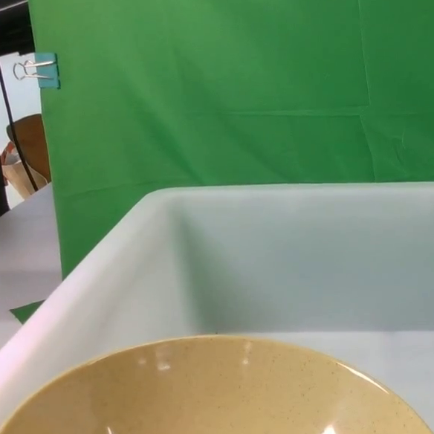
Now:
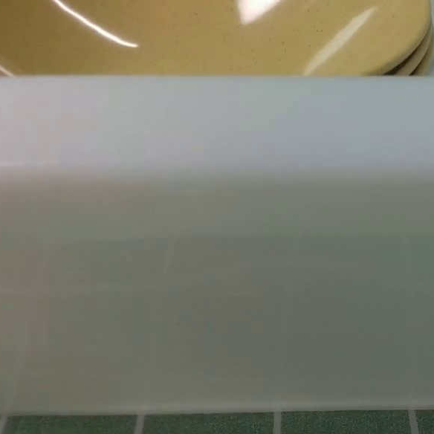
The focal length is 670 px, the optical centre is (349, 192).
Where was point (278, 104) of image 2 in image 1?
out of view
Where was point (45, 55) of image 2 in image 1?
out of view
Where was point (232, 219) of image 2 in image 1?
out of view
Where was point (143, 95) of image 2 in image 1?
out of view
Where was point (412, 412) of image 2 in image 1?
out of view
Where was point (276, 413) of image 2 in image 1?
out of view
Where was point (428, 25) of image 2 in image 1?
out of view
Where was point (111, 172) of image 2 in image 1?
out of view
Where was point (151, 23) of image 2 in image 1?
out of view
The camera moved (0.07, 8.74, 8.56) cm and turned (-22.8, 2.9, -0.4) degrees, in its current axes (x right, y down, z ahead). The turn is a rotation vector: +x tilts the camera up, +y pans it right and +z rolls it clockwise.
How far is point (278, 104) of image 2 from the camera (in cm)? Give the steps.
Same point in image 1: out of view, so can't triangulate
Depth by eye ≈ 13.3 cm
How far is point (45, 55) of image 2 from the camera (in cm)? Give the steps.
Same point in image 1: out of view, so can't triangulate
Depth by eye ≈ 30.4 cm
